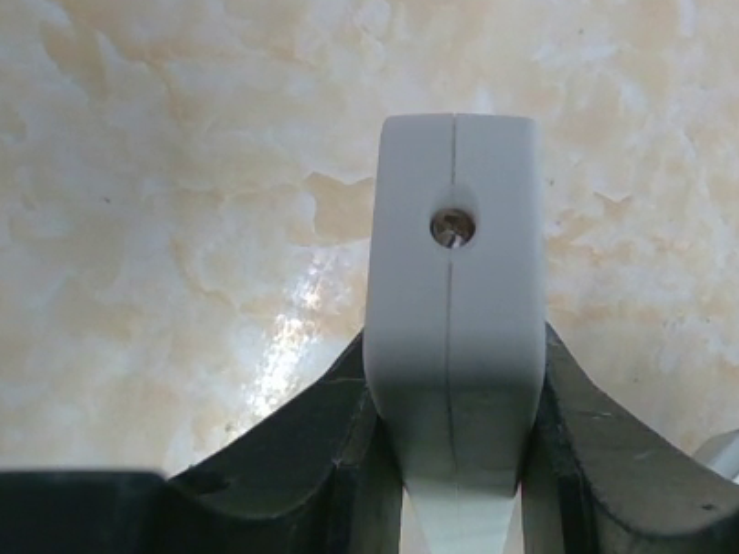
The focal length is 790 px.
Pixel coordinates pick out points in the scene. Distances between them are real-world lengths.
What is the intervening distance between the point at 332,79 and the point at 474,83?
0.222 feet

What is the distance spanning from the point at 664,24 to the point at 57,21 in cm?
28.1

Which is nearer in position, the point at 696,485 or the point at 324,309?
the point at 696,485

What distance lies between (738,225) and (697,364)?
8.4cm

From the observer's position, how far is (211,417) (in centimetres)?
32.1

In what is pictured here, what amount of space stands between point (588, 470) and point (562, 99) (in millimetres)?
305

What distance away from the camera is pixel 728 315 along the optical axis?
445mm

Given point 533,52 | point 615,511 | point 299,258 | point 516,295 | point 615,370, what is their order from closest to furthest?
1. point 615,511
2. point 516,295
3. point 299,258
4. point 533,52
5. point 615,370

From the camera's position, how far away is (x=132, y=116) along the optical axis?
0.937 feet

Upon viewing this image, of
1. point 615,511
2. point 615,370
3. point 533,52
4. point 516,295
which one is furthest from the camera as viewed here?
point 615,370

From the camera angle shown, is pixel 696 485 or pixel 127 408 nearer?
pixel 696 485

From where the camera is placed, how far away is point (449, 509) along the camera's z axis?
0.454ft

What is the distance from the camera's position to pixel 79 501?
3.6cm

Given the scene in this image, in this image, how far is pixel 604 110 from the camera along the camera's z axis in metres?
0.377

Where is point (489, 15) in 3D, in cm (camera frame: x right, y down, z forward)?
(5.3, -11.5, 33.9)

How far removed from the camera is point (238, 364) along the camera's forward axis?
1.054ft

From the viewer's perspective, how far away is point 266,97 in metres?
0.305

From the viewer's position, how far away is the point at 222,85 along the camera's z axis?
296 mm

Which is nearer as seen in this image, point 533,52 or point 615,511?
point 615,511

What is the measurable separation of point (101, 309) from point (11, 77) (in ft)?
0.275

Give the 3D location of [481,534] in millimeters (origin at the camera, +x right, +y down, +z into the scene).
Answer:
(22, 49, 153)

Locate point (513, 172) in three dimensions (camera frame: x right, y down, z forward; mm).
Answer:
(18, -13, 97)

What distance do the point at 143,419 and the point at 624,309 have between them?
0.243 meters
